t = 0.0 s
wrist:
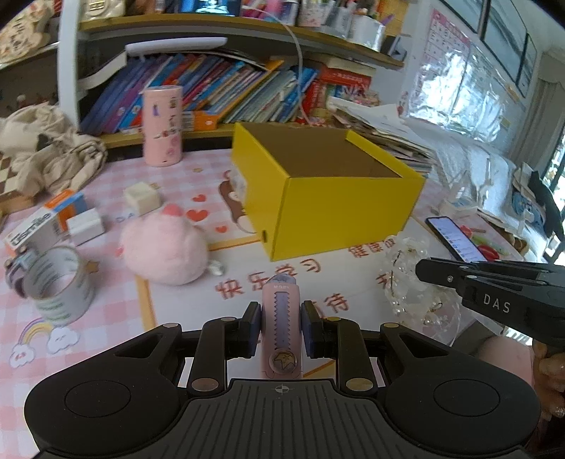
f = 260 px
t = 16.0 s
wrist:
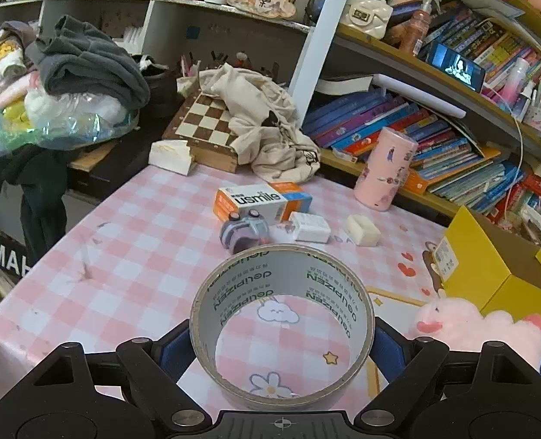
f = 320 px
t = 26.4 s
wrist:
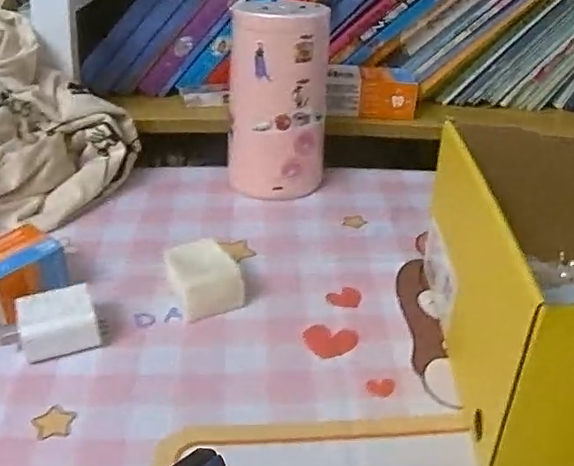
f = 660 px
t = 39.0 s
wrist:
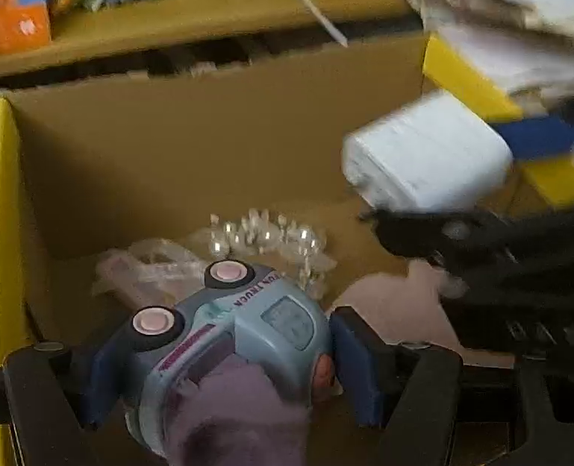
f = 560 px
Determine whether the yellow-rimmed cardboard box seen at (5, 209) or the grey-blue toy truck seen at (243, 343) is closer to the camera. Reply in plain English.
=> The nearer one is the grey-blue toy truck.
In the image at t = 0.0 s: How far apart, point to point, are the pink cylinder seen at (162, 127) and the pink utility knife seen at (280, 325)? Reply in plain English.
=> Looks like 0.471 metres.
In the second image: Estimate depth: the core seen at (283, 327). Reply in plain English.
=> Roughly 0.318 metres from the viewpoint.
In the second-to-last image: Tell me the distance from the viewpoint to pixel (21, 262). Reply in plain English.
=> That's 0.418 metres.
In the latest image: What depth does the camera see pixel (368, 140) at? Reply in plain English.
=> It's 0.203 metres away.
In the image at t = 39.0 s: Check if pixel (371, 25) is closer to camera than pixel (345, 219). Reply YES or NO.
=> NO
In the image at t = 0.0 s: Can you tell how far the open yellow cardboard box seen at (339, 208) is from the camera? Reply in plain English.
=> Looks like 0.320 metres.
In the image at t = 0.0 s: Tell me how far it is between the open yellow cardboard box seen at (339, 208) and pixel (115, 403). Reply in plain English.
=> Roughly 0.308 metres.
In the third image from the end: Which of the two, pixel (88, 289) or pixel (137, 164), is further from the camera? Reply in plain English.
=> Pixel (137, 164) is further.
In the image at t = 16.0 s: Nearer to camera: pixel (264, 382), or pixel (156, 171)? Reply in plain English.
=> Should be pixel (264, 382).
